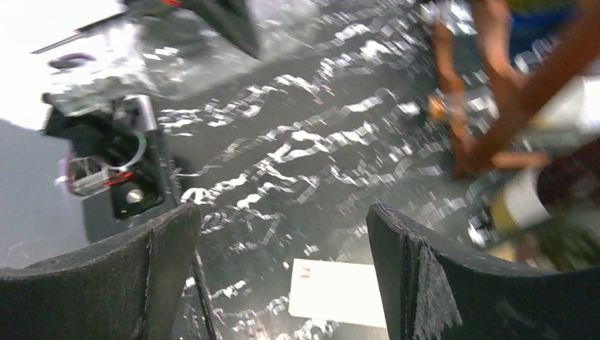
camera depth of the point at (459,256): 8.0 cm
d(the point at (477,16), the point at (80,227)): 55.4 cm
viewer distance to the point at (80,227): 41.4 cm
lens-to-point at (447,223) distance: 36.6 cm
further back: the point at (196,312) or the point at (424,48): The point at (424,48)
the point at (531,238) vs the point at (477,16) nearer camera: The point at (531,238)
